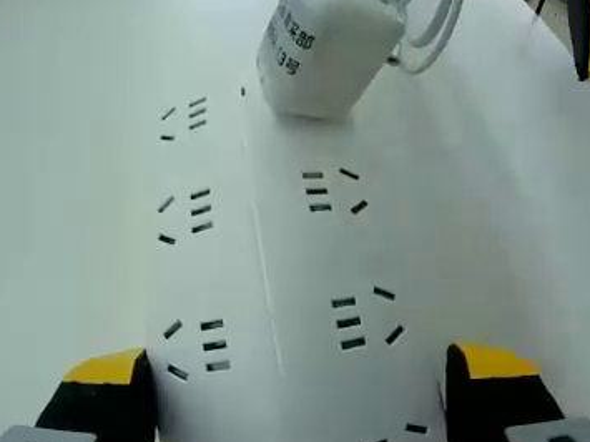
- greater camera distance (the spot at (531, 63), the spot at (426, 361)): the spot at (531, 63)
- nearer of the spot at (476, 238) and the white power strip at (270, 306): the white power strip at (270, 306)
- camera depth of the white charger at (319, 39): 93 millimeters
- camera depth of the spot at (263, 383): 89 millimeters
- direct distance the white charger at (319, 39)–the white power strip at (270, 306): 79 millimeters
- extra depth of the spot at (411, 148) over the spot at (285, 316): 64 millimeters
